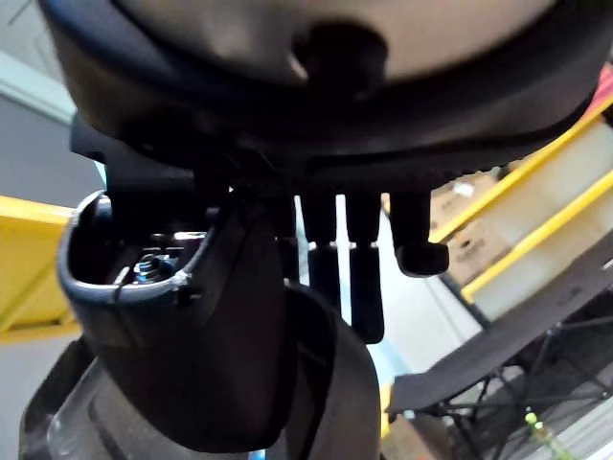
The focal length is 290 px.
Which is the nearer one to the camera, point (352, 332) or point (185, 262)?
point (185, 262)

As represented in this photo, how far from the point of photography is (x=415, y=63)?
2.11 inches

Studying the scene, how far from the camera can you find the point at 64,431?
7.0 centimetres

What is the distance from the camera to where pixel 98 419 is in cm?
6.6

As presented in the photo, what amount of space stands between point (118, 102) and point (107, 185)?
0.060ft

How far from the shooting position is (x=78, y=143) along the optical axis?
63 mm

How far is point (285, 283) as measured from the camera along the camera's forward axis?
86 millimetres

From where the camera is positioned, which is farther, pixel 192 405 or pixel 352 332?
pixel 352 332

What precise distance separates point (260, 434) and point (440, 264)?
0.10 m

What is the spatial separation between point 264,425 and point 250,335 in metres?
0.02

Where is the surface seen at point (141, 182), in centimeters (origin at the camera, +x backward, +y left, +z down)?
(-6.3, 3.7, -1.1)

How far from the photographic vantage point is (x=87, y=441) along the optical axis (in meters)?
0.07

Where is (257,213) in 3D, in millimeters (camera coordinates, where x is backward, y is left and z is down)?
(-69, 13, -5)

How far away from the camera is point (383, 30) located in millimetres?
49

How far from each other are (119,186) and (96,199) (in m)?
0.01

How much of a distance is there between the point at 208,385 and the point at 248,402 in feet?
0.04

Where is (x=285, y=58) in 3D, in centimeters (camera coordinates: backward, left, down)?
(-5.2, 0.5, -3.1)

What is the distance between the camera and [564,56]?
5.1 cm

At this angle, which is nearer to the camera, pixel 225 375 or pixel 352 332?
pixel 225 375

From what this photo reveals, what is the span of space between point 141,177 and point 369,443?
9.8cm

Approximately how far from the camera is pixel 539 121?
6.0cm
